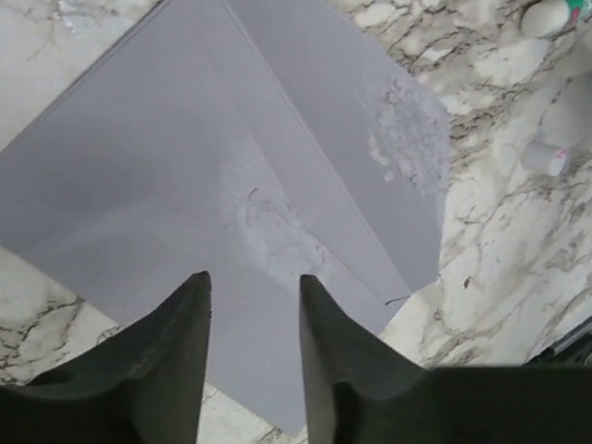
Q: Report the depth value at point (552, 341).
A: About 51.9 centimeters
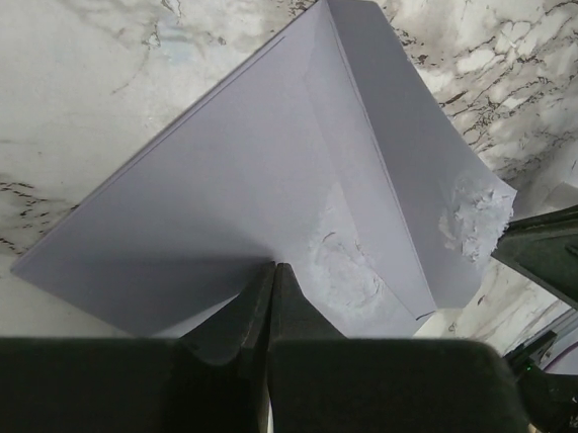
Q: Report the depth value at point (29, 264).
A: About 10.1 centimeters
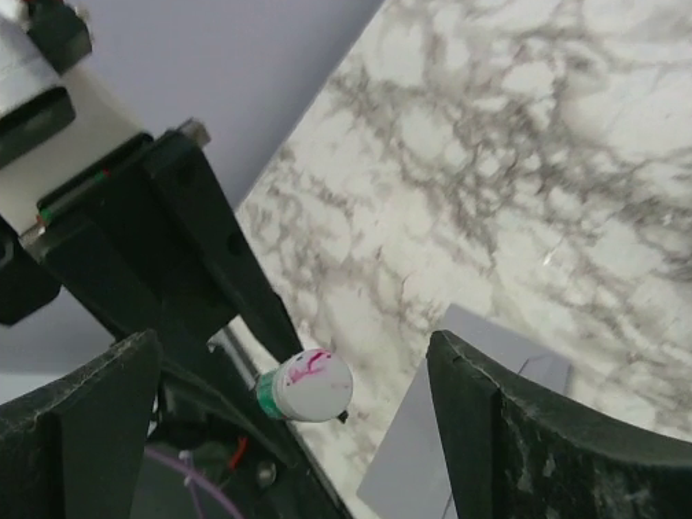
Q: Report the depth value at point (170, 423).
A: About 53.4 centimeters
